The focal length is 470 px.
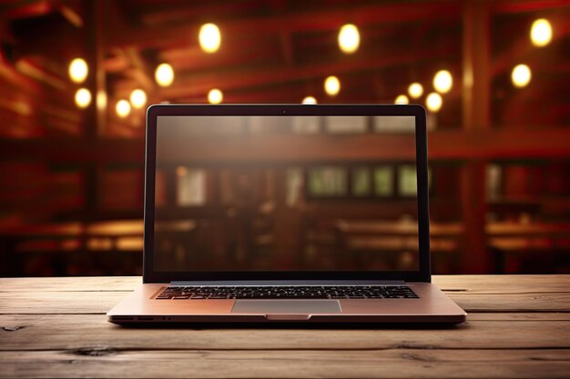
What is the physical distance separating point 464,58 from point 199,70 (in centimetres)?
330

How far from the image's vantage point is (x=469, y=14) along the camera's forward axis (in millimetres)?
3574

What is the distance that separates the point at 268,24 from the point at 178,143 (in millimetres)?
3623

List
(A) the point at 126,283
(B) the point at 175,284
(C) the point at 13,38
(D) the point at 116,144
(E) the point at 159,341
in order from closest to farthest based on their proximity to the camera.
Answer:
(E) the point at 159,341, (B) the point at 175,284, (A) the point at 126,283, (D) the point at 116,144, (C) the point at 13,38

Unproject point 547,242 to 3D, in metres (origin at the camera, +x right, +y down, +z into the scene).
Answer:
(1.92, 0.39, 3.45)

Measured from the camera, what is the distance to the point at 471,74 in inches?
131

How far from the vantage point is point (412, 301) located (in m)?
0.69

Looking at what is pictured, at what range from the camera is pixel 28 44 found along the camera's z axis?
4637mm

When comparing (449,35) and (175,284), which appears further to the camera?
(449,35)

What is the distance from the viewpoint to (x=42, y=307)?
753 millimetres

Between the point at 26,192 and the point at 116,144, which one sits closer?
the point at 116,144

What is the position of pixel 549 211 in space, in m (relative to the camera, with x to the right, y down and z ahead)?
(2.82, 0.23, 5.05)

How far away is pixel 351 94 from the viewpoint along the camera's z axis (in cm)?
691

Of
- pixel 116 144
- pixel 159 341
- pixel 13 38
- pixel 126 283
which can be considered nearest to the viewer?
pixel 159 341

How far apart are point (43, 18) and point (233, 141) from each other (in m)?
4.53

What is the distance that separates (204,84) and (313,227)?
200 inches

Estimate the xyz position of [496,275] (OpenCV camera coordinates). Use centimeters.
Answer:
(45, 19, 101)

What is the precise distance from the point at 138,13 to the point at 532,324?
4.42m

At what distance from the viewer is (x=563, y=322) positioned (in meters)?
0.66

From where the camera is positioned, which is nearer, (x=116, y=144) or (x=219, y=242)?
(x=219, y=242)

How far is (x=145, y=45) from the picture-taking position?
4324 millimetres

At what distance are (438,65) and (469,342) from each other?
5.67m

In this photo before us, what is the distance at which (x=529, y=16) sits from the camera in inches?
191
